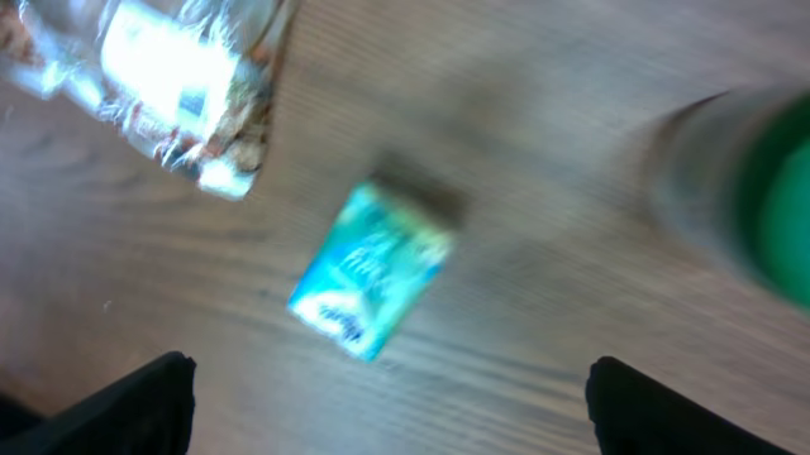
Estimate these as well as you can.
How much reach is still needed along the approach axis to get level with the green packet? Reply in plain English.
8.7 centimeters from the fingertips.
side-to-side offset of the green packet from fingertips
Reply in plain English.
About 1.2 centimeters left.
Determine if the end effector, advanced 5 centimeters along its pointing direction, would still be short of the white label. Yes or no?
yes
